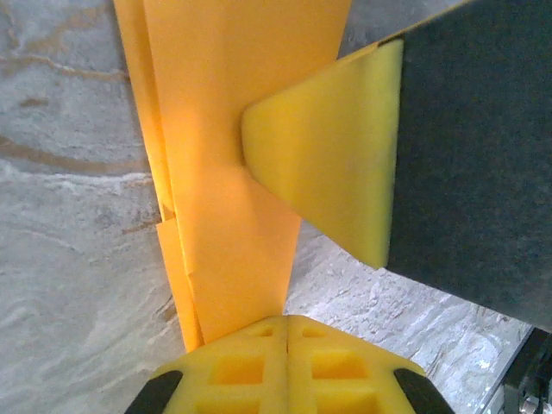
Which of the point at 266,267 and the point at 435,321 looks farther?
the point at 435,321

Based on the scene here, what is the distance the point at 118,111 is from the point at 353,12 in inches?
2.69

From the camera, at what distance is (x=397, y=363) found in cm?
6.4

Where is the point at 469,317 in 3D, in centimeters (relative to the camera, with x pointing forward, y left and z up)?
(18.1, -10.3, -6.0)

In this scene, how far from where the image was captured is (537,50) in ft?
0.128

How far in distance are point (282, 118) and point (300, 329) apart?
0.161 feet

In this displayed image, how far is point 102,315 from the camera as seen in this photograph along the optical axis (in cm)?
6.8

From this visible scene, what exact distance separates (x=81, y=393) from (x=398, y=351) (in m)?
0.120

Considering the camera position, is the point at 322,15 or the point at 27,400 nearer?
the point at 27,400

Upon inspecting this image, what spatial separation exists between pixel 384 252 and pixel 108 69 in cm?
5.8

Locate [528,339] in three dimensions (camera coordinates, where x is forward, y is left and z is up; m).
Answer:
(0.259, -0.192, -0.102)

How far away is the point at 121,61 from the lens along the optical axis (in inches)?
2.43

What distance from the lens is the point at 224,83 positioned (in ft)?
0.239

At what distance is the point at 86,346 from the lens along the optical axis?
2.66 inches

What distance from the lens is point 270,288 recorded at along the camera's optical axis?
0.091 meters

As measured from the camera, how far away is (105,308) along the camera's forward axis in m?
0.068

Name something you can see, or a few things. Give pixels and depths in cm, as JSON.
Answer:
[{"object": "paper", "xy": [233, 129], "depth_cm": 7.6}]
